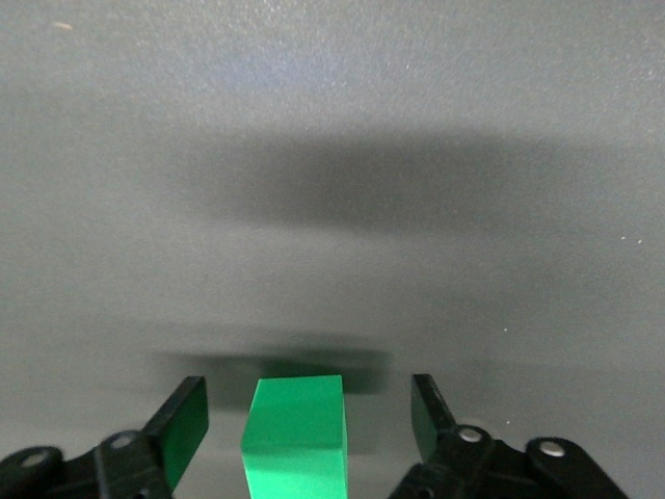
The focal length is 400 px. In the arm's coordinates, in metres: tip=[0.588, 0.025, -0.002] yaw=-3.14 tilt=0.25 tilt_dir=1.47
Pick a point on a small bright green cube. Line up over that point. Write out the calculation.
Small bright green cube: pixel (294, 438)
Spot straight below the gripper: (310, 406)
Error right in the picture ~ -0.002 m
Error up in the picture ~ 0.012 m (as if seen from straight overhead; perspective puts the point's pixel below the landing spot)
Picture right, in the arm's axes = (cos(yaw), sin(yaw)) = (cos(-3.14), sin(-3.14)) = (-1.000, -0.002)
Picture up, in the arm's axes = (-sin(yaw), cos(yaw)) = (0.002, -1.000)
Move = error right * picture right + error up * picture up = -0.002 * (-1.000, -0.002) + 0.012 * (0.002, -1.000) = (0.002, -0.012) m
Target = tip + move = (0.588, 0.025) + (0.002, -0.012) = (0.590, 0.013) m
Distance to move = sqrt(0.002**2 + (-0.012)**2) = 0.012 m
Lined up to begin with (within 0.02 m)? 0.012 < 0.02, so yes
